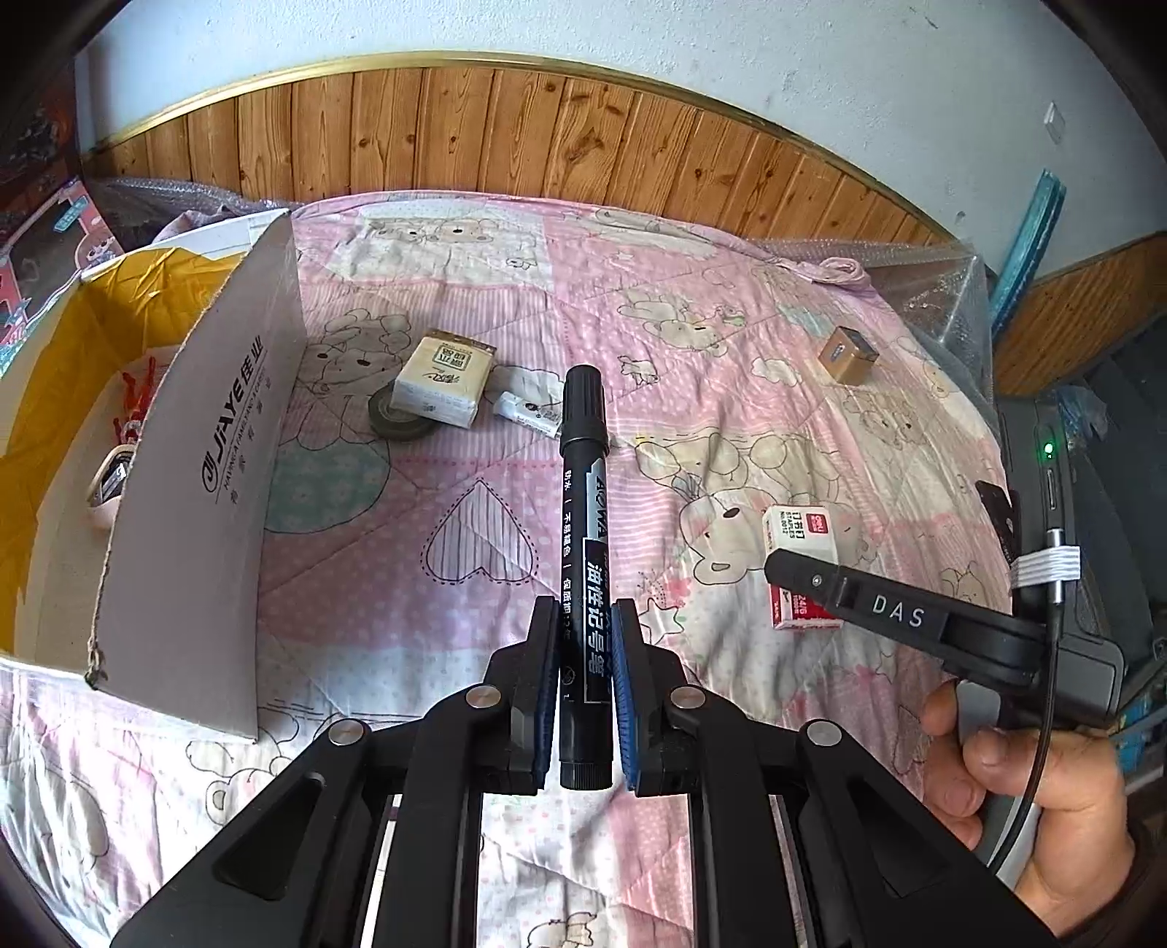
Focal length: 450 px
<question>If a photographer sorted just the tape roll seen at (398, 420) and the black marker seen at (582, 511) into near and far layers, would the tape roll seen at (398, 420) go in the foreground or the background?</question>
<answer>The background</answer>
<question>Turn this photo 90° to the right: does the tape roll seen at (398, 420) end up above or below the black marker seen at (582, 511)?</question>
<answer>Above</answer>
<question>Quick one: tapping the black marker seen at (582, 511) to move it nearer the tape roll seen at (398, 420). left or right side, as seen in the image?</question>
<answer>Right</answer>
